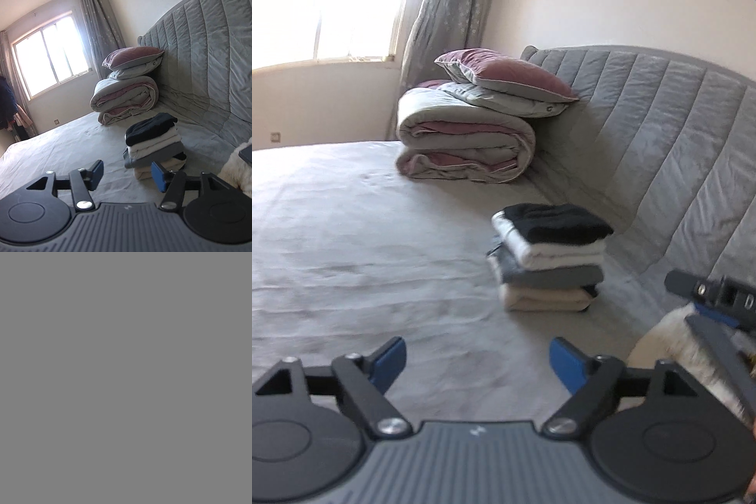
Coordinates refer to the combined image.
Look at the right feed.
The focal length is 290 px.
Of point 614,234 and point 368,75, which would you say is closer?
point 614,234

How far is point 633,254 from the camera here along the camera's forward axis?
0.720m

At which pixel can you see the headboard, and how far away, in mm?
(674, 147), 649 mm

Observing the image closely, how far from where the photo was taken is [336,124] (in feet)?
6.163

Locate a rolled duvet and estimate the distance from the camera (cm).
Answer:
(465, 155), 98.8 cm

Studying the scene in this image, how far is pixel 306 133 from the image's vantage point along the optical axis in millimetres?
1791

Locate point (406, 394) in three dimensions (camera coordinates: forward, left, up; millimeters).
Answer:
(341, 130, -192)

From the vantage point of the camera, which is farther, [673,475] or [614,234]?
[614,234]

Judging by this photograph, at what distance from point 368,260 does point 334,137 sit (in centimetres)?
199.6

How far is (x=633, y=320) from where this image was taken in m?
0.560

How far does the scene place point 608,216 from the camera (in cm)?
82.5

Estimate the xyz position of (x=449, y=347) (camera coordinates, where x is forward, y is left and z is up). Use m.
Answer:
(0.428, 0.083, -0.147)

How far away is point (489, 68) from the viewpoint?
0.826 m

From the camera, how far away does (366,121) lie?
6.503ft

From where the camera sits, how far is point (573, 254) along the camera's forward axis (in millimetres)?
501

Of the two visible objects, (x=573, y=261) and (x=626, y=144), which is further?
(x=626, y=144)

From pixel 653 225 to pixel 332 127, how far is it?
2.306 meters

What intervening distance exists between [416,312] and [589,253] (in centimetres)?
32.0

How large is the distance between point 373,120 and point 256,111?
104.7cm
